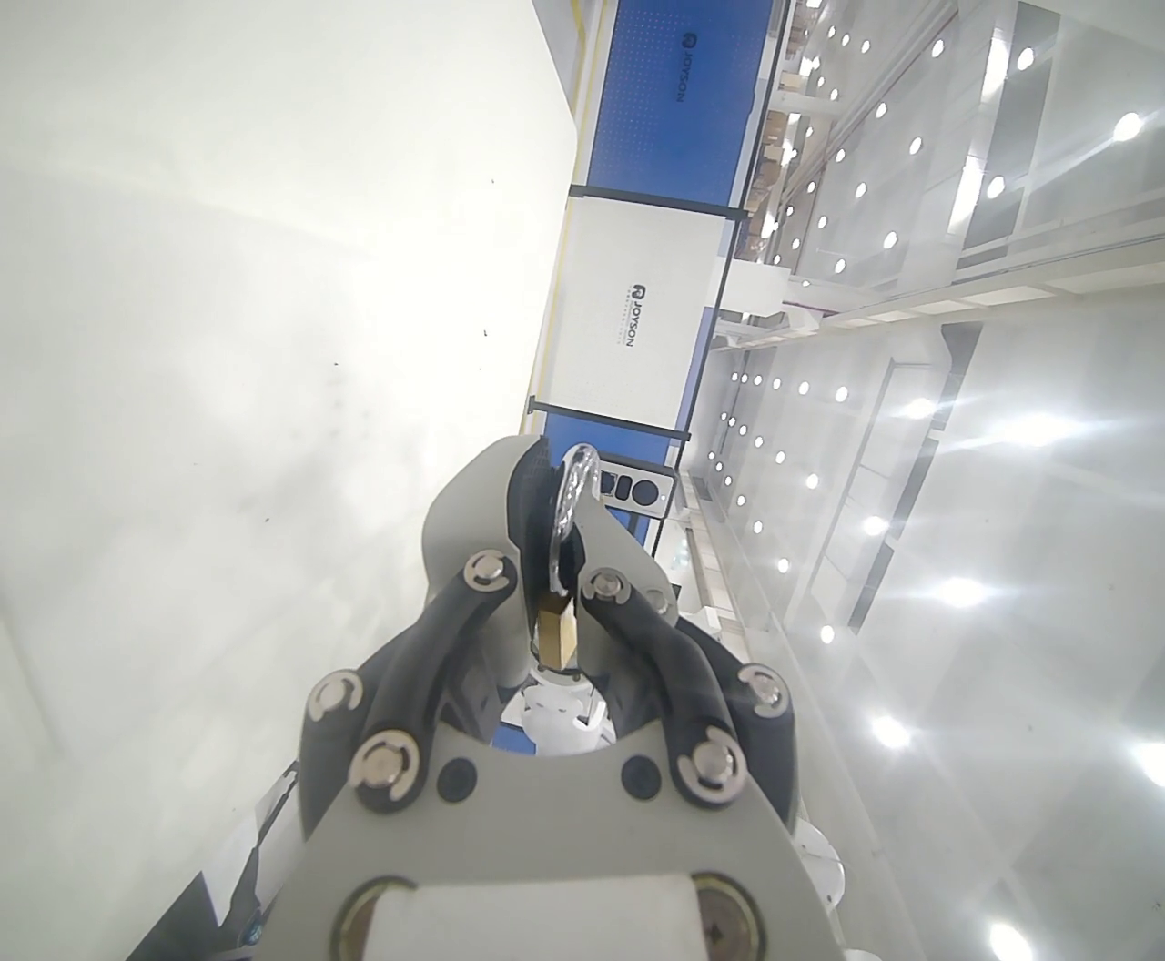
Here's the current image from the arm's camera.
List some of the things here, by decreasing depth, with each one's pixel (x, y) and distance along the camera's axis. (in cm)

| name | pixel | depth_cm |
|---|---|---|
| ceiling light | [918, 408] | 410.0 |
| ceiling light | [886, 730] | 386.3 |
| ceiling light | [957, 591] | 347.1 |
| blue partition panel | [681, 81] | 234.9 |

